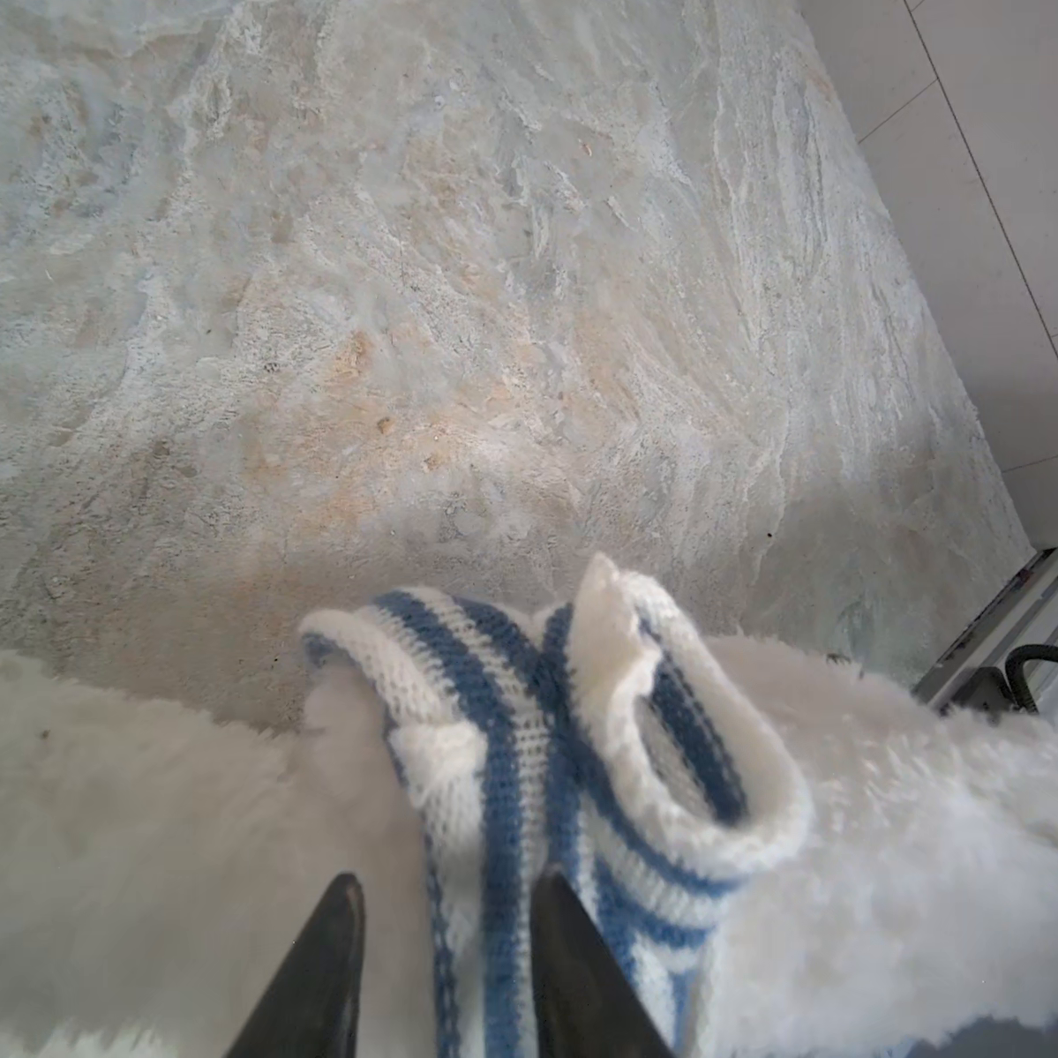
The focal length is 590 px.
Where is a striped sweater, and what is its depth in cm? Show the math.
Position in the image: (583, 751)
Endpoints: (427, 860), (781, 745)
Apparent span = √((781 − 427)² + (860 − 745)²) = 372 px
Physical span ≈ 5.6 cm
Depth = focal length × physical span ÷ apparent span = 590 × 5.6 ÷ 372 = 8.9 cm
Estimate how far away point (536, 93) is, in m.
0.37
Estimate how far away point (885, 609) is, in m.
0.42
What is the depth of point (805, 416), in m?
0.43
